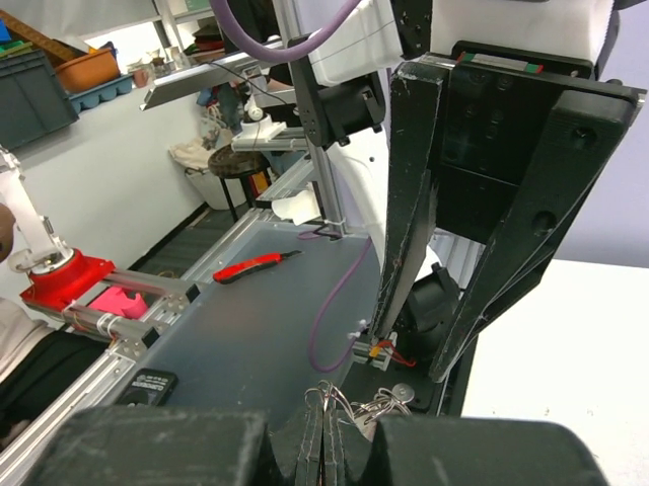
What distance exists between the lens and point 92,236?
2.038 m

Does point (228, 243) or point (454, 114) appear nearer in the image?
point (454, 114)

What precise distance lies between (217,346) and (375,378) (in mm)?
280

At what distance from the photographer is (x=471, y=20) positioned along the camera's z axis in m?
0.141

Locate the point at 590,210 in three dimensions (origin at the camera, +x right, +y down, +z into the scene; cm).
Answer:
(45.3, -5.3, 66.8)

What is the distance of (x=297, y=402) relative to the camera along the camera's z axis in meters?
0.549

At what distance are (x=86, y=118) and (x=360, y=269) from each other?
5.939ft

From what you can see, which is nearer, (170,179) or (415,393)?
(415,393)

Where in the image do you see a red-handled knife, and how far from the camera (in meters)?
(259, 265), 0.774 meters

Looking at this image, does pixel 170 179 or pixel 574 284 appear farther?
pixel 170 179

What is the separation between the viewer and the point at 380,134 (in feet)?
1.575

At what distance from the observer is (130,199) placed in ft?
7.118

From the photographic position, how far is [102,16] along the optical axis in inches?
76.08

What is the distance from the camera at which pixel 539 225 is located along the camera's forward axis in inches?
5.70

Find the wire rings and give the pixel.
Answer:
(381,406)

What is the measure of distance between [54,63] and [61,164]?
17.48 inches

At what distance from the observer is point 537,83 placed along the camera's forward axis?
129 mm

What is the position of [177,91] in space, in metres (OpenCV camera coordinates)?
(-0.253, -0.263, 0.696)

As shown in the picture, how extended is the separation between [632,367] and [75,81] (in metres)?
2.128
